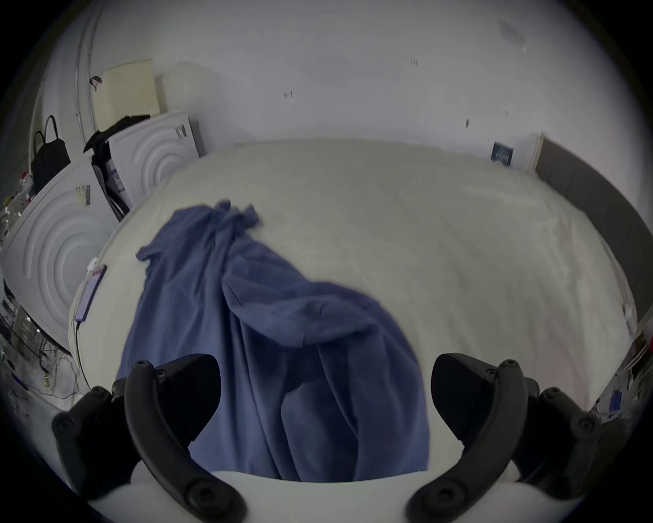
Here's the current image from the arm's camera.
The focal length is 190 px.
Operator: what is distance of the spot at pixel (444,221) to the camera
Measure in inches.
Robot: 9.0 inches
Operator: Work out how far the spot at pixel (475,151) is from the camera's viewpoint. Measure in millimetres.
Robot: 452 millimetres
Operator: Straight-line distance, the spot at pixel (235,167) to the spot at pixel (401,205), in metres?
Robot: 0.397 metres
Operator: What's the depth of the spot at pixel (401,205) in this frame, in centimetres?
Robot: 25.3 centimetres
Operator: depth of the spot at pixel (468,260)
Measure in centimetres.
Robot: 18.5 centimetres
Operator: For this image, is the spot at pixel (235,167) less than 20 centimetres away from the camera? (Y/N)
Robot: N
